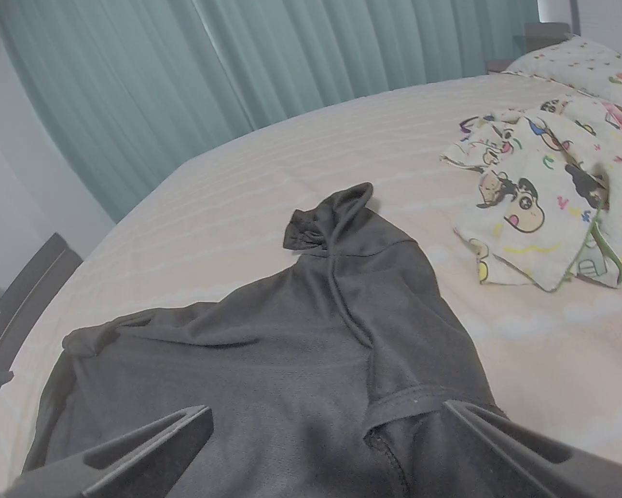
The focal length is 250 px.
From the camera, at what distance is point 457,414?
0.228 ft

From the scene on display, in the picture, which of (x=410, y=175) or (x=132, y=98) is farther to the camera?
(x=132, y=98)

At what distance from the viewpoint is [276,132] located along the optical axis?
35.12 inches

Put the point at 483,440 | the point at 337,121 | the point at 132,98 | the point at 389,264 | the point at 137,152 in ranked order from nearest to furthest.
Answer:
1. the point at 483,440
2. the point at 389,264
3. the point at 337,121
4. the point at 132,98
5. the point at 137,152

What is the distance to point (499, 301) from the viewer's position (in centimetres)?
14.2

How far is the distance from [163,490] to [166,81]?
6.093 feet

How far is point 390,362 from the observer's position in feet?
0.393

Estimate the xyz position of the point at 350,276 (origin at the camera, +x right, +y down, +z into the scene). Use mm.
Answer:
(29, 20, 180)

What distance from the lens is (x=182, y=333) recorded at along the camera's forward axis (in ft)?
0.706

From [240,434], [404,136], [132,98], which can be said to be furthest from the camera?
[132,98]

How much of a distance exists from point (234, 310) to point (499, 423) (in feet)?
0.678

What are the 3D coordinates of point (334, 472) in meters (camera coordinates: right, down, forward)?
(0.011, 0.114, 0.098)

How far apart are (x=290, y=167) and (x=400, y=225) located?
0.308 m

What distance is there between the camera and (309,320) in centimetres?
18.0

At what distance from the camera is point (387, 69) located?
1.139 meters

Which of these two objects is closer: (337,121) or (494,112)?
(494,112)

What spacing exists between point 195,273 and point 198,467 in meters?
0.230

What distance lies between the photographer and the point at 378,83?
119.4 cm

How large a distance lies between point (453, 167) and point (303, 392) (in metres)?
0.312

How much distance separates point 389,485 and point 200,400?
0.143 meters

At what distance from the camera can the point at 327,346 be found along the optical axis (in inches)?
6.25

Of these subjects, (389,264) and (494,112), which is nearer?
(389,264)

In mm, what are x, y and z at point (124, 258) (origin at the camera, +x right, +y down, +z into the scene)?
(-407, 9, 475)
